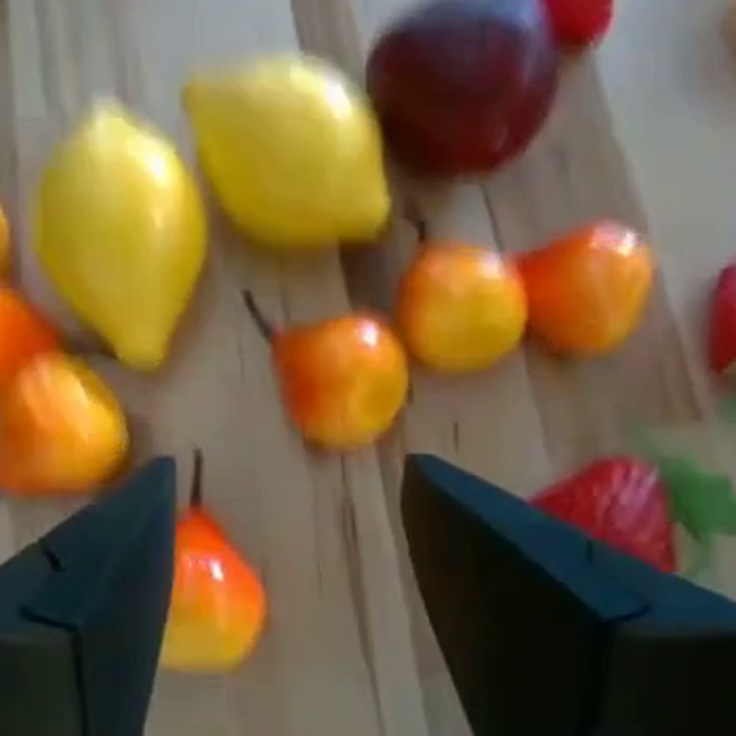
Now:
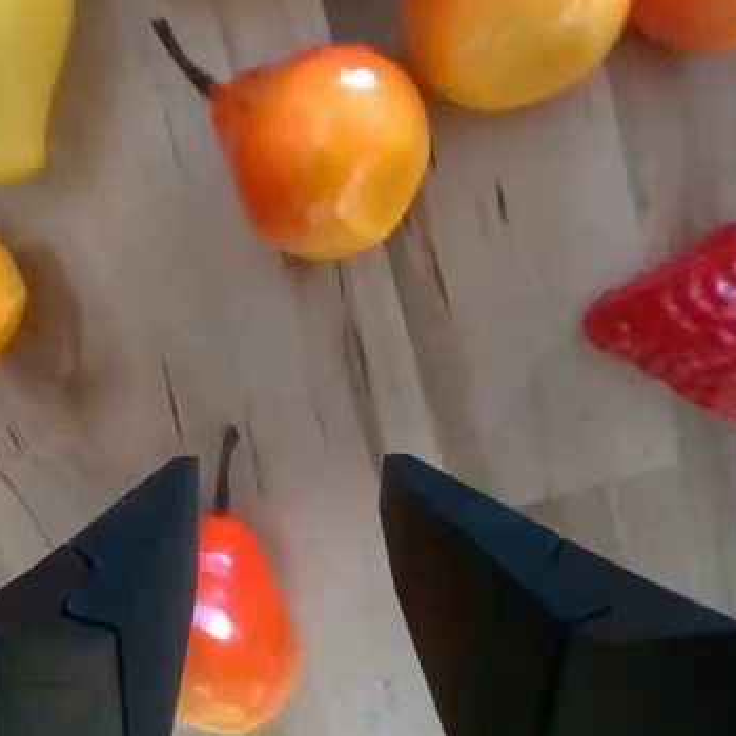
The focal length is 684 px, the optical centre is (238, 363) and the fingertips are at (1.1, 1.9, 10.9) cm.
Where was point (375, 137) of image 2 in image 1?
[375, 368]
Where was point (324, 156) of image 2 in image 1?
[344, 373]
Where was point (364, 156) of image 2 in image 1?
[368, 377]
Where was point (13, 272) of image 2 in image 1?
[124, 426]
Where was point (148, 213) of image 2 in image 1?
[216, 406]
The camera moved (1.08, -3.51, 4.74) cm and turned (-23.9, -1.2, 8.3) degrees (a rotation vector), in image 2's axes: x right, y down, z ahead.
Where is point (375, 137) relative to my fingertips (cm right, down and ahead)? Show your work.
In image 1: (375, 368)
Lens distortion: small
With the camera's turn undone = (375, 368) rotated by (23.9, 1.2, -8.3) degrees = (381, 42)
Parallax in y = 42 - 137 = -95 px
Pixels from centre = 42 - 363 = -321 px
Depth = (focal length × move down - pixels from centre × move ahead) / parallax = (684 × (-3.51) - (-321) × 4.74) / (-95) = (-2400.84 - (-1521.54)) / (-95) = -879.3 / (-95) = 9.3 cm
Right of the camera = (x - centre x) × depth / focal length = (375 - 238) × 9.3 / 684 = 1.9 cm
Down from the camera = (y - centre y) × depth / focal length = (137 - 363) × 9.3 / 684 = -3.1 cm
Offset = (right, down, depth) - fingertips = (1.9, -3.1, 9.3) - (1.1, 1.9, 10.9) = (0.8, -5.0, -1.6) cm
Between the fingers? no
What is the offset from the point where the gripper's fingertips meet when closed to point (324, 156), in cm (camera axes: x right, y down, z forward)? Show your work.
In image 1: (344, 373)
Lens distortion: small
With the camera's turn undone = (344, 373) rotated by (23.9, 1.2, -8.3) degrees = (347, 53)
Parallax in y = 53 - 156 = -103 px
Pixels from centre = 53 - 363 = -310 px
Depth = (focal length × move down - pixels from centre × move ahead) / parallax = (684 × (-3.51) - (-310) × 4.74) / (-103) = (-2400.84 - (-1469.4)) / (-103) = -931.44 / (-103) = 9.0 cm
Right of the camera = (x - centre x) × depth / focal length = (324 - 238) × 9.0 / 684 = 1.1 cm
Down from the camera = (y - centre y) × depth / focal length = (156 - 363) × 9.0 / 684 = -2.7 cm
Offset = (right, down, depth) - fingertips = (1.1, -2.7, 9.0) - (1.1, 1.9, 10.9) = (0.0, -4.6, -1.9) cm
Between the fingers? no
